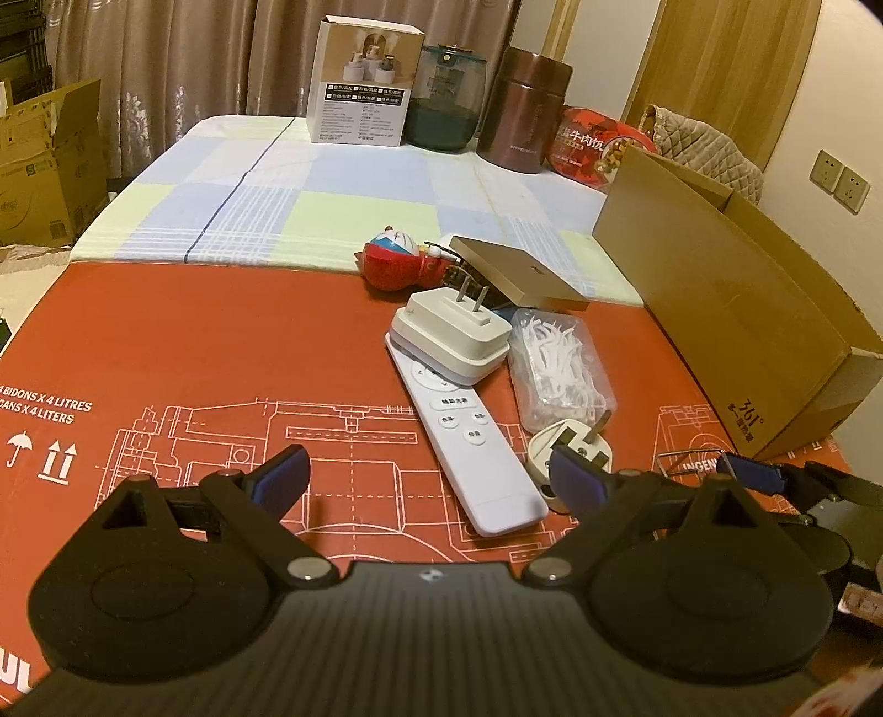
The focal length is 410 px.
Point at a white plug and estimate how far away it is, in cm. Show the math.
Position in the image: (461, 340)
Opposite edges: (412, 294), (503, 359)
Size in pixels = sqrt((503 - 412)^2 + (359 - 294)^2) = 112 px
True size ≈ 6.8 cm
Depth = focal length * true size / size in pixels = 410 * 6.8 / 112 = 24.9 cm
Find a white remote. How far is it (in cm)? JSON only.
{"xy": [489, 479], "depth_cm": 18.7}
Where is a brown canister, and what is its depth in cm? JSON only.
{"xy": [525, 105], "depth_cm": 52.1}
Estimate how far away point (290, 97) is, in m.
1.176
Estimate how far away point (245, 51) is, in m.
1.017
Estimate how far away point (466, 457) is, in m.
0.194
